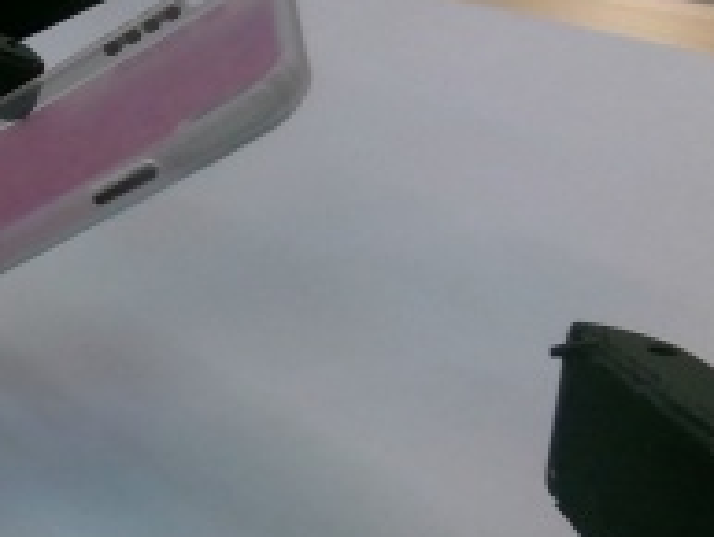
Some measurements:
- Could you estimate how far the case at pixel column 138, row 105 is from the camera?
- 7.3 in
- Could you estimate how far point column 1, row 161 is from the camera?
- 8.1 in
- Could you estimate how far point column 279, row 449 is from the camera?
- 10.1 in
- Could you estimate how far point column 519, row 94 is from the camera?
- 16.6 in
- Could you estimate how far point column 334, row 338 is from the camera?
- 11.7 in
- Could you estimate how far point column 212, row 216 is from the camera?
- 14.2 in
